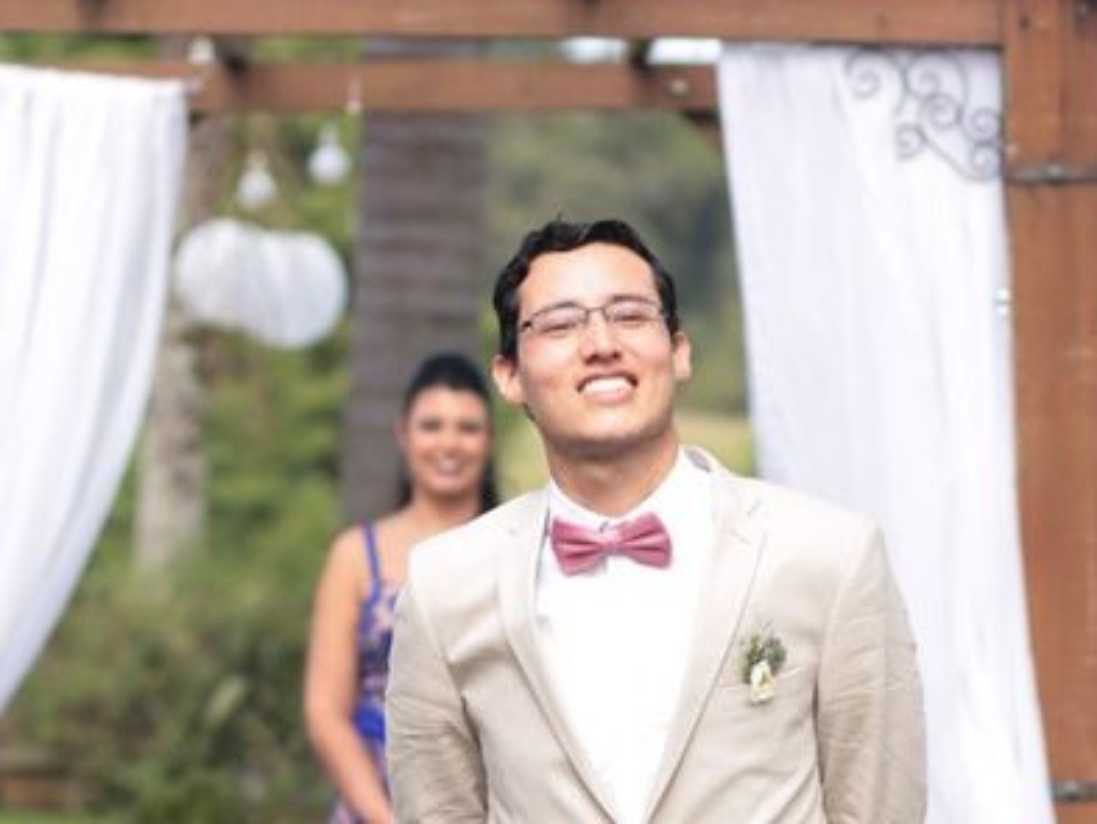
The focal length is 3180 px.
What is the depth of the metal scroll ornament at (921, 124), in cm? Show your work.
Opposite edges: (850, 92), (999, 92)
Actual span: about 25.5 cm
Span in the image = 999 - 850 = 149 px
Depth = focal length * actual span / span in the image = 3180 * 25.5 / 149 = 544.2 cm
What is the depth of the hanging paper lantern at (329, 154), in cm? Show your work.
Opposite edges: (329, 123), (329, 186)
Actual span: about 25.1 cm
Span in the image = 186 - 123 = 63 px
Depth = focal length * actual span / span in the image = 3180 * 25.1 / 63 = 1267.0 cm
